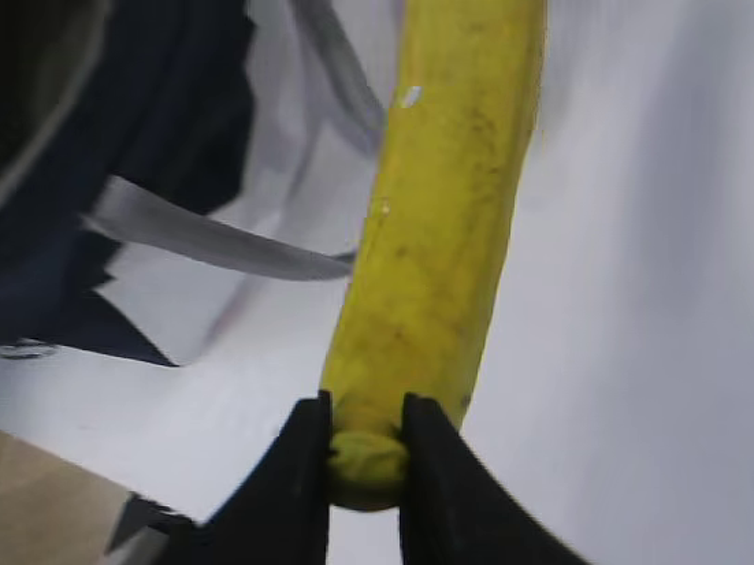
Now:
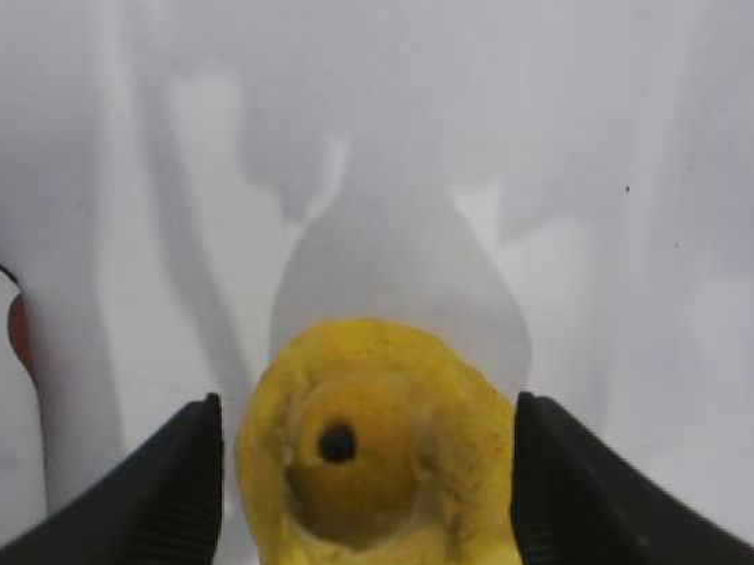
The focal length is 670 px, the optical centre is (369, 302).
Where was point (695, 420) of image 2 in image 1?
[624, 119]
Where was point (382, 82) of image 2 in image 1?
out of view
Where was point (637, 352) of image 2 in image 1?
[603, 84]
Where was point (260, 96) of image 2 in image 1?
out of view
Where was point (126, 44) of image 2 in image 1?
out of view
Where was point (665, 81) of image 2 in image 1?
out of view
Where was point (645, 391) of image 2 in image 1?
[603, 103]
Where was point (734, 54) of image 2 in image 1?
out of view
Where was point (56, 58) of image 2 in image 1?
out of view
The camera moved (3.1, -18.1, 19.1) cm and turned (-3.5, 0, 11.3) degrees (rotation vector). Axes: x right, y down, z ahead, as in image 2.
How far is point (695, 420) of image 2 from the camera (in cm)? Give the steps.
Match in image 1: (624, 119)
Lens distortion: small
Without the rotation = (624, 119) rotated by (3.5, 0, -11.3) degrees = (584, 27)
Disparity in y = 27 - 420 = -393 px
Pixels from centre = 27 - 302 = -275 px
Depth = (focal length * move down - pixels from centre * move ahead) / disparity = (670 * (-18.1) - (-275) * 19.1) / (-393) = (-12127 - (-5252.5)) / (-393) = -6874.5 / (-393) = 17.5 cm
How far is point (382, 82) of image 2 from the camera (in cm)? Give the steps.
Match in image 1: out of view, so can't triangulate
Depth by eye: about 18.6 cm
